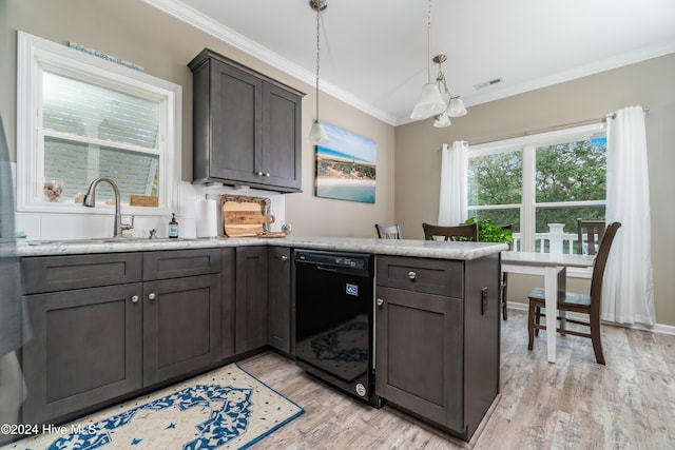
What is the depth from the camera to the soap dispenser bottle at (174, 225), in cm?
225.4
